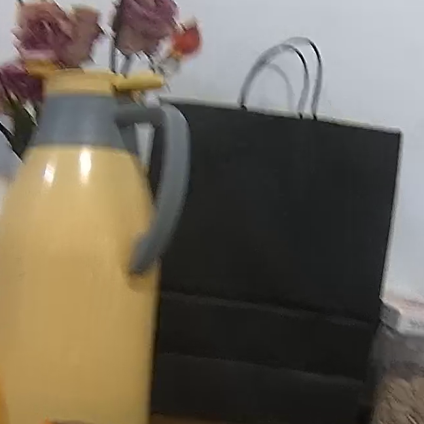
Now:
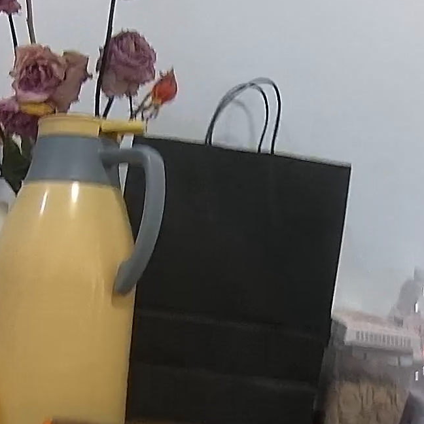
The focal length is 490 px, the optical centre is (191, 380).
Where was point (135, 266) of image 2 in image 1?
[153, 242]
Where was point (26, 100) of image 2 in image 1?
[31, 60]
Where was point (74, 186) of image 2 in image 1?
[85, 151]
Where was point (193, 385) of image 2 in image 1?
[226, 378]
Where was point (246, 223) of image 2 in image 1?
[285, 195]
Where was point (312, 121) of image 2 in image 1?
[355, 87]
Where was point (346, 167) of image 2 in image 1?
[395, 134]
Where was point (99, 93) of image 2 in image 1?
[115, 52]
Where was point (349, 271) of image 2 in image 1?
[399, 252]
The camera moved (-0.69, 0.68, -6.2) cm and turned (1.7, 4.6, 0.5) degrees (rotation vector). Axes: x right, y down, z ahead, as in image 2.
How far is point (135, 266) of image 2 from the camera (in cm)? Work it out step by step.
In image 1: (153, 242)
Lens distortion: too large to triangulate
Depth ≈ 39.3 cm
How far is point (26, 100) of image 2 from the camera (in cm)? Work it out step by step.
In image 1: (31, 60)
Lens distortion: too large to triangulate
Depth ≈ 38.8 cm
